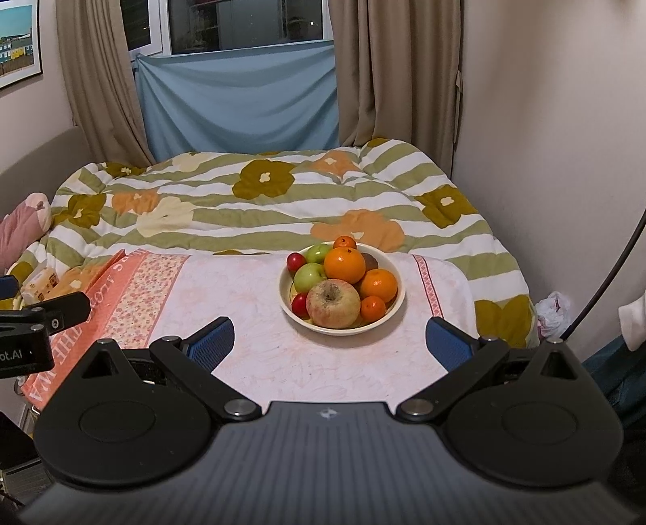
Input: I'm curious, which is larger in real life, the large blotchy red-yellow apple at (333,301) or the medium orange at (373,307)?
Output: the large blotchy red-yellow apple
Input: The location of the big round orange at (344,263): how do I move the medium orange at (373,307) there, using the camera's left/right, up/down and forward/back? A rough figure will do.
Output: 39 millimetres to the left, 59 millimetres up, 26 millimetres forward
Input: How do I get the medium orange at (373,307) to the location of the large blotchy red-yellow apple at (333,301)? Answer in camera directions: left/right, up/down, forward/back. A rough figure will do.
Output: 56 millimetres to the left, 11 millimetres up, 17 millimetres back
